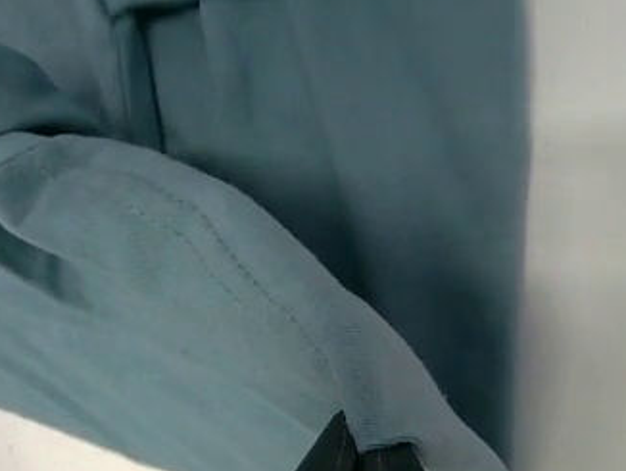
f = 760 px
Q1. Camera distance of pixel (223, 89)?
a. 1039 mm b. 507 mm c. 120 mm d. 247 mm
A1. d.

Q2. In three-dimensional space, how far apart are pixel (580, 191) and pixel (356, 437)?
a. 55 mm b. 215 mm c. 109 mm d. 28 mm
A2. c.

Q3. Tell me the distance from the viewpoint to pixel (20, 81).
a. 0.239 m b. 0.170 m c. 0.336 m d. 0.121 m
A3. a.

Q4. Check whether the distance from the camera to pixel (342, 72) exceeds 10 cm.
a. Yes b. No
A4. a.

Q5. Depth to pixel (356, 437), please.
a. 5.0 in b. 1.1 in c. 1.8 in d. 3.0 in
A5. a.

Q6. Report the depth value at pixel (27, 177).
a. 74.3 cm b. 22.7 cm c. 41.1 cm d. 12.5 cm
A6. b.

